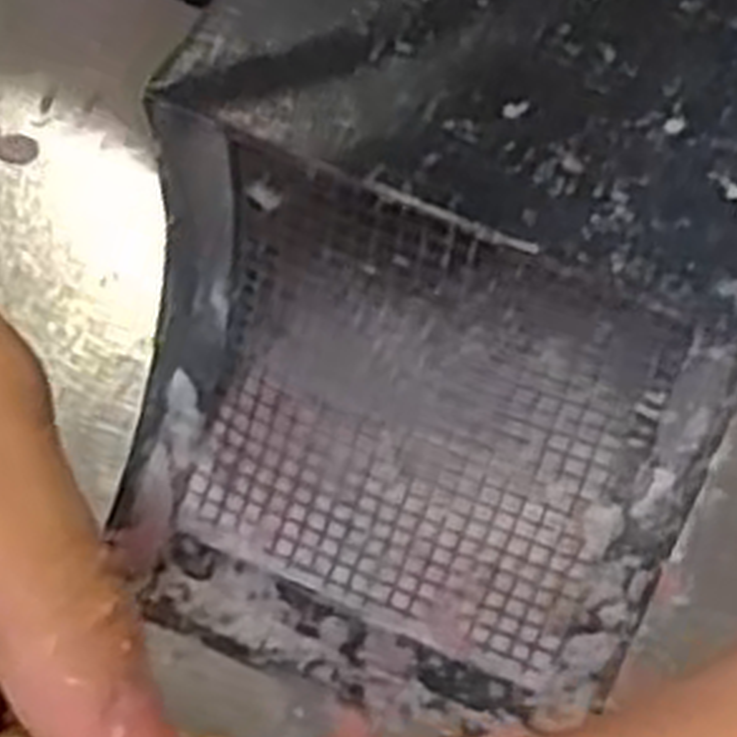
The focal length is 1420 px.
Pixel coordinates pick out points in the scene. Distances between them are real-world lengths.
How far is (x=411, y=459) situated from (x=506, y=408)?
0.75 inches

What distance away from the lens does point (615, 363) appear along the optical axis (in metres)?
0.188

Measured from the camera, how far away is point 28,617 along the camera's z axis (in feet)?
0.588

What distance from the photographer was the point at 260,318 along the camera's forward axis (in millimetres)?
214

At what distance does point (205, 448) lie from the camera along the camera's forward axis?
23.0 cm

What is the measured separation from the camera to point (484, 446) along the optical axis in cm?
20.8

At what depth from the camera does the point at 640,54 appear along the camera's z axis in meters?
0.180

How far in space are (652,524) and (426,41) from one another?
75 mm

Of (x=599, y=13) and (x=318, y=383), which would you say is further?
(x=318, y=383)

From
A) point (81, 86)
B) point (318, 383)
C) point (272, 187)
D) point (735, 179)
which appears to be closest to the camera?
point (735, 179)

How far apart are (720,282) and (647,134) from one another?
23 mm

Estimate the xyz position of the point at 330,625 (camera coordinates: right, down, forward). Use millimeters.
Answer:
(-6, 41, 227)

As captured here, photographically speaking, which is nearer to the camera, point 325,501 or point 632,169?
point 632,169

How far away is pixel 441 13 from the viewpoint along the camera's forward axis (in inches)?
7.27

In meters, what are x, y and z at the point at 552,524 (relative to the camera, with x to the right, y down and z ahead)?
(0.027, 0.023, 0.211)

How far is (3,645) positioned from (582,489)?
0.082 meters

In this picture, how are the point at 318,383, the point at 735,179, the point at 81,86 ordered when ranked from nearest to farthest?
the point at 735,179, the point at 318,383, the point at 81,86

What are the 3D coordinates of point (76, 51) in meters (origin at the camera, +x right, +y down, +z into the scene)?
(-0.059, -0.064, 0.294)

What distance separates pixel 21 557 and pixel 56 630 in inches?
0.41

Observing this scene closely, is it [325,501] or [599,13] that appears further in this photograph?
[325,501]

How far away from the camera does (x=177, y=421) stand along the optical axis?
229 mm

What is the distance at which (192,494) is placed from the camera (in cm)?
23.3
